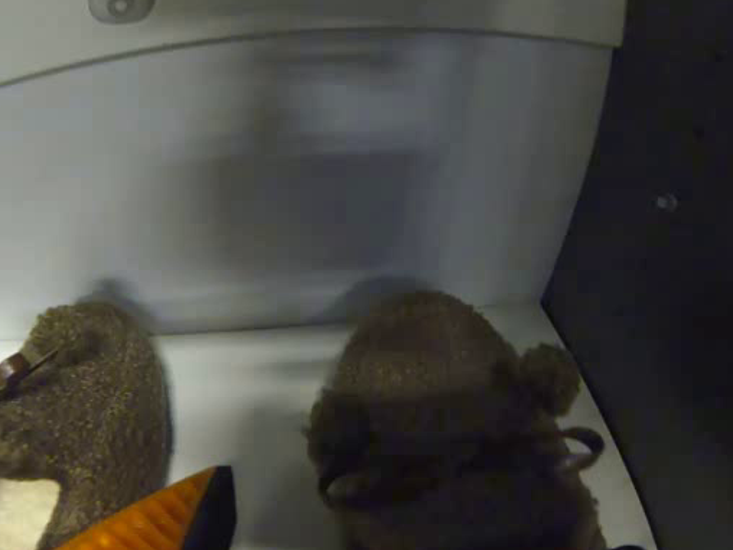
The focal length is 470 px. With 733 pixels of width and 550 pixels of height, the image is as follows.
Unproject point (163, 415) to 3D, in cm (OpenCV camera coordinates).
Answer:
(-8.5, 6.9, 18.0)

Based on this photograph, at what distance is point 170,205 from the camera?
0.172 metres

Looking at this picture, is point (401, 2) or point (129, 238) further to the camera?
point (129, 238)

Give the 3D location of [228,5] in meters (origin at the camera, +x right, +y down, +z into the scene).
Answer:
(-0.040, -0.097, 0.120)

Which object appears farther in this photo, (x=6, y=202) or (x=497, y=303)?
(x=497, y=303)

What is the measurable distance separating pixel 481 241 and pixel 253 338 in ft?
0.398

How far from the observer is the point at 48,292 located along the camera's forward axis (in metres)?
0.197

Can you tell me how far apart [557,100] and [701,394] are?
0.435ft

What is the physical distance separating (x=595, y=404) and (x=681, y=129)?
0.461ft

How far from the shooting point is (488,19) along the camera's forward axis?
5.31 inches

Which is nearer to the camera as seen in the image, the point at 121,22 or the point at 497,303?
the point at 121,22

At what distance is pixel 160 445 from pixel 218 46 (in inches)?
6.78

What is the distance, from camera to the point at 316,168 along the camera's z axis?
0.562ft

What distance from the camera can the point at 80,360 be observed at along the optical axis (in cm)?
16.3

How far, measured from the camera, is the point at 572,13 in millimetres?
133

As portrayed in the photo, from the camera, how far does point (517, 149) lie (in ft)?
0.575

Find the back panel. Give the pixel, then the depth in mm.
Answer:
(243,172), 167 mm

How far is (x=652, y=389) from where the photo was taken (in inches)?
6.05
